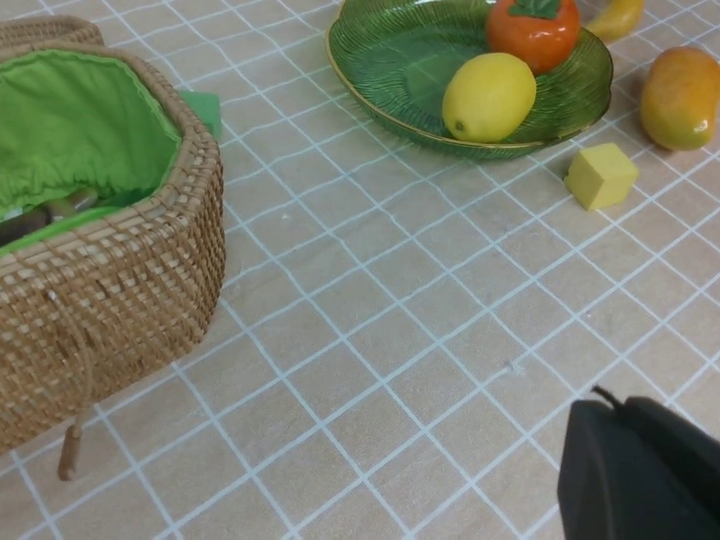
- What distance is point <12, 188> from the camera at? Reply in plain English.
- The depth is 0.426 meters.
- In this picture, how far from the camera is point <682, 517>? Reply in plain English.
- I'd estimate 0.079 meters.
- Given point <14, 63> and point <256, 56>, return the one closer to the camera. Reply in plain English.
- Point <14, 63> is nearer the lens.
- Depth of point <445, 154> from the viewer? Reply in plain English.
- I'd estimate 0.576 meters.
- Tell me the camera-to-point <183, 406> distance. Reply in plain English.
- Looks like 0.399 meters.
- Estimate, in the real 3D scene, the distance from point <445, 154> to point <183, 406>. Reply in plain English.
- My estimate is 0.307 meters.
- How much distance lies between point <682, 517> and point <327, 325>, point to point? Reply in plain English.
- I get 0.376 meters.
